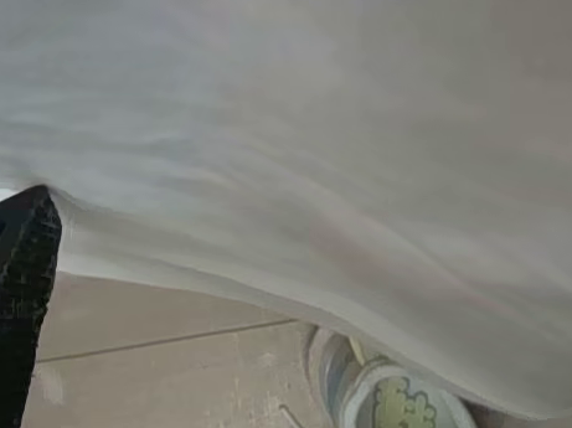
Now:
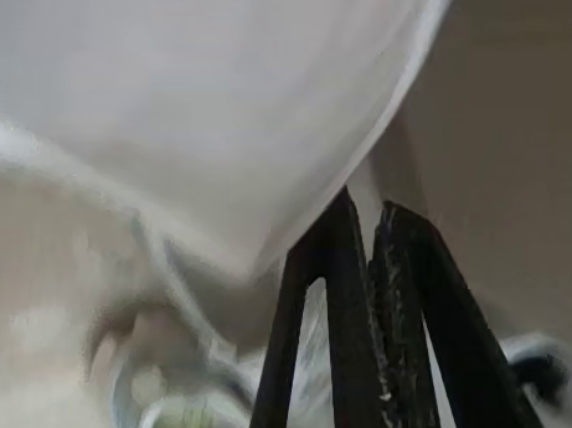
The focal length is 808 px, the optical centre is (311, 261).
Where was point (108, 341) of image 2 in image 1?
out of view
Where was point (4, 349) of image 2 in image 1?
out of view
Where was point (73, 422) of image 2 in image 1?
out of view
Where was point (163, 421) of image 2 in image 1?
out of view
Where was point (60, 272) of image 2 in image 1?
out of view
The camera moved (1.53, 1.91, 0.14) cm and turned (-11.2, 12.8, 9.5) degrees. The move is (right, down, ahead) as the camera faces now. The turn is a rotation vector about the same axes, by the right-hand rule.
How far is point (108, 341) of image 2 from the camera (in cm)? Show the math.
Same point in image 1: out of view, so can't triangulate
Depth ≈ 56.8 cm
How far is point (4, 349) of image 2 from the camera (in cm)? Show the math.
Same point in image 1: out of view, so can't triangulate
Depth ≈ 58.5 cm
